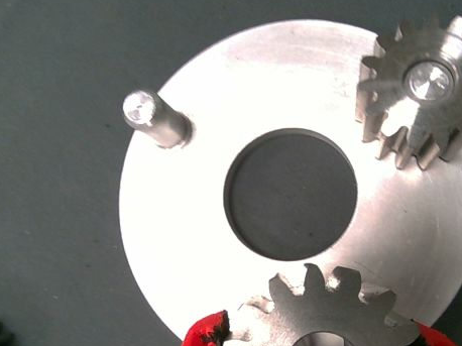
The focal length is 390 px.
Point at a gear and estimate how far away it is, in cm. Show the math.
Position in the image: (427, 92)
Opposite edges: (423, 25), (434, 160)
Apparent span = sqrt((434 - 423)^2 + (160 - 25)^2) = 135 px
True span ≈ 3.9 cm
Distance from the camera = focal length * true span / apparent span = 390 * 3.9 / 135 = 11.3 cm
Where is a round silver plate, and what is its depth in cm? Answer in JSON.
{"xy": [281, 75], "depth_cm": 14.3}
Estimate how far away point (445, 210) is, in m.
0.131
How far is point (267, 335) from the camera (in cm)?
7.8
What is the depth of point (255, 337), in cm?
7.8
